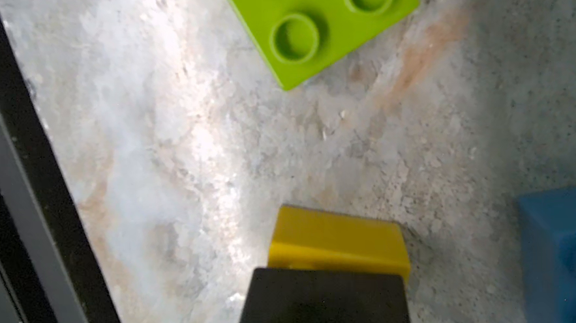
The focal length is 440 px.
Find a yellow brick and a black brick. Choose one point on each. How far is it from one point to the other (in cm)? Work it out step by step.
Yellow brick: pixel (337, 247), depth ≈ 10.0 cm
Black brick: pixel (327, 312), depth ≈ 8.5 cm
Offset in the image plane ≈ 0.8 cm
Depth offset = 10.0 − 8.5 = 1.5 cm
Straight-line distance = √(offset in the image plane² + depth offset²) = √(0.8² + 1.5²) = 1.7 cm
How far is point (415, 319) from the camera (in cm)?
12.2
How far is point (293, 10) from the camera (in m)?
0.08
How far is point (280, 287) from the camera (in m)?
0.09
